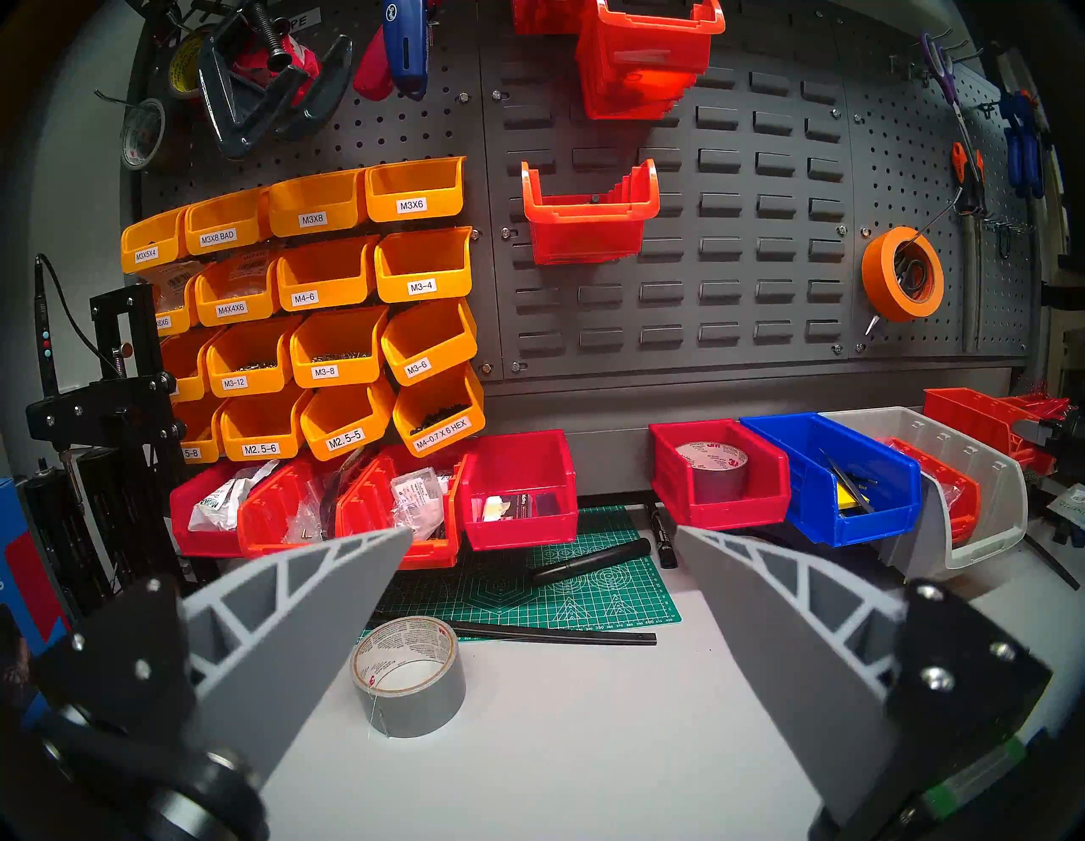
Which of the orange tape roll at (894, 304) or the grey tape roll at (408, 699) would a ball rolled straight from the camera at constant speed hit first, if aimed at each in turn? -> The grey tape roll.
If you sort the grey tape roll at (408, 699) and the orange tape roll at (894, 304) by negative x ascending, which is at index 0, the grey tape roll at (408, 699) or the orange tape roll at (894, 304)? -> The orange tape roll.
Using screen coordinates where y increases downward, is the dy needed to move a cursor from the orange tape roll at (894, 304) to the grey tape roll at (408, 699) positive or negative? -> Positive.
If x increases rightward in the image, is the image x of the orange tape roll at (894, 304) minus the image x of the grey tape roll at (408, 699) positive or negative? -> Positive.
